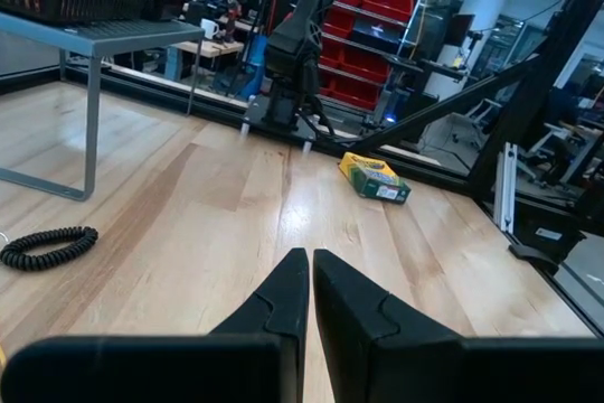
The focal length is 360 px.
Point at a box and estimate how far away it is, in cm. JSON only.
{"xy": [373, 178], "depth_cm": 49.8}
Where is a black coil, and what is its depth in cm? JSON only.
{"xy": [82, 236], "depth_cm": 27.3}
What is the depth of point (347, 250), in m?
0.37
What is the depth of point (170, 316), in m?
0.24
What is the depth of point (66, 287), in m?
0.24
